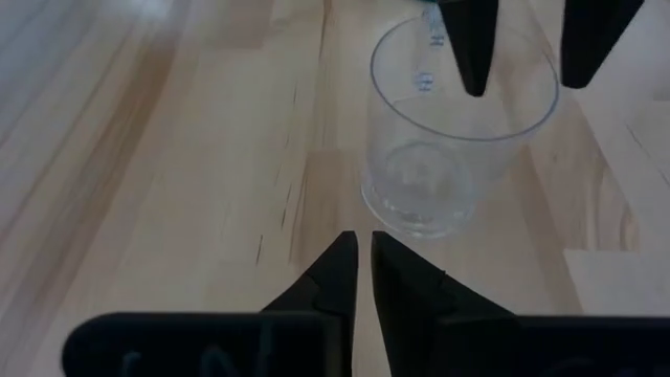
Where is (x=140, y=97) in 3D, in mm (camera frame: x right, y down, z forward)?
(-140, -67, 240)

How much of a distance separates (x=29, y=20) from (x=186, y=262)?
0.29 meters

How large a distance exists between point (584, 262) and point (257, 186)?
181mm

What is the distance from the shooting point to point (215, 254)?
6.93 inches

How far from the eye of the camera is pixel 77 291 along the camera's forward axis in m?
0.17

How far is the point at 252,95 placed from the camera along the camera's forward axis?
24.0cm

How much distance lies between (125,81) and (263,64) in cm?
10.3

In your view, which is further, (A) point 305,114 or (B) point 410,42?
(B) point 410,42

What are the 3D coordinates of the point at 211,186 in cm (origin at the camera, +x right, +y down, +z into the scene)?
(-7.4, -0.3, 19.9)

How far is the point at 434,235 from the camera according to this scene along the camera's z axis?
181 millimetres

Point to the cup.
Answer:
[455,136]

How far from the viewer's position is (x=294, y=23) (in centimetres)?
28.7

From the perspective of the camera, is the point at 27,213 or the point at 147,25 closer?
the point at 27,213

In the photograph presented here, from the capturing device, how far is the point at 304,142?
0.710 ft

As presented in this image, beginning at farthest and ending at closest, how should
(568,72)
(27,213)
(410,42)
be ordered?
(410,42)
(27,213)
(568,72)

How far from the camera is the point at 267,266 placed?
0.565 feet

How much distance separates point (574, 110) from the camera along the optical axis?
23.0 cm

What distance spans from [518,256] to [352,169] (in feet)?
0.33
